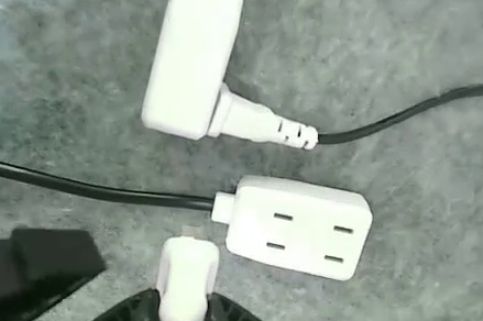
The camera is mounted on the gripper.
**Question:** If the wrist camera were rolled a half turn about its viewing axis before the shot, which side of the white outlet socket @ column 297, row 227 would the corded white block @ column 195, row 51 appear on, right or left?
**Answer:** right

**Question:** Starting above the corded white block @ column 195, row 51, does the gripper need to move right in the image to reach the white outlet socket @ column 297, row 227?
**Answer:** yes

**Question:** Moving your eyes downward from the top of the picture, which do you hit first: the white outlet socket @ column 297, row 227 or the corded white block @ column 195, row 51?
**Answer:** the corded white block

